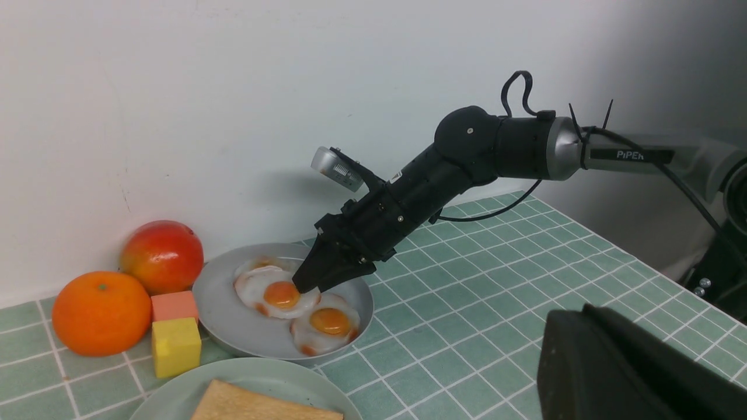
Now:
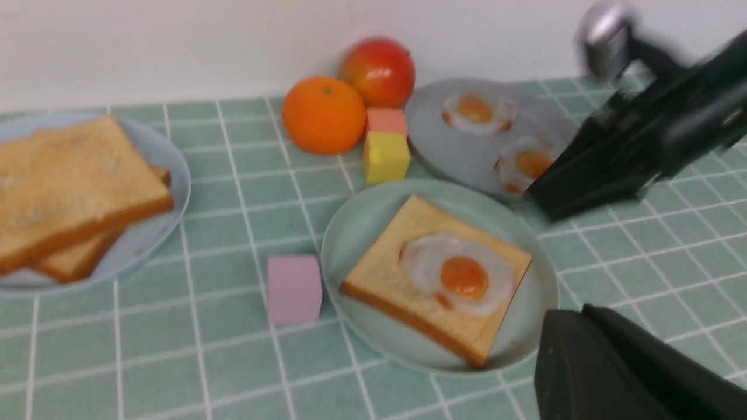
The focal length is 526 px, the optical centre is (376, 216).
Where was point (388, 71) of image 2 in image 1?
[171, 254]
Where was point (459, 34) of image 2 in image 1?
[244, 207]
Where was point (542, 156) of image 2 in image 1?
[336, 310]
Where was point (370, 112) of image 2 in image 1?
[154, 299]
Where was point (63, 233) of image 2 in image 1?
out of view
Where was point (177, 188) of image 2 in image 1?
out of view
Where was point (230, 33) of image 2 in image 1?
out of view
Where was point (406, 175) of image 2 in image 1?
[200, 361]
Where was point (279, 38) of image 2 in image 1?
[44, 239]
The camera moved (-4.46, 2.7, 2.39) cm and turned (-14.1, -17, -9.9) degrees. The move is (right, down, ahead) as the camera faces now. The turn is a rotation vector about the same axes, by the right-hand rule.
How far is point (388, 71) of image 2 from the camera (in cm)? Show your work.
Match in image 1: (171, 254)
Lens distortion: small
Without the rotation = (171, 254) rotated by (14.1, 17, 9.9) degrees = (342, 104)
Disparity in x = 342 - 388 = -46 px
Pixels from centre = 342 - 376 = -34 px
Depth = (focal length * move right - pixels from centre * move ahead) / disparity = (526 * (-4.46) - (-34) * 2.39) / (-46) = (-2345.96 - (-81.26)) / (-46) = -2264.7 / (-46) = 49.2 cm
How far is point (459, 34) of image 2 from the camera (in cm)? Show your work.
Match in image 1: (244, 207)
Lens distortion: small
Without the rotation = (244, 207) rotated by (14.1, 17, 9.9) degrees = (416, 67)
Disparity in x = 416 - 459 = -43 px
Pixels from centre = 416 - 376 = 40 px
Depth = (focal length * move right - pixels from centre * move ahead) / disparity = (526 * (-4.46) - 40 * 2.39) / (-43) = (-2345.96 - 95.6) / (-43) = -2441.56 / (-43) = 56.8 cm
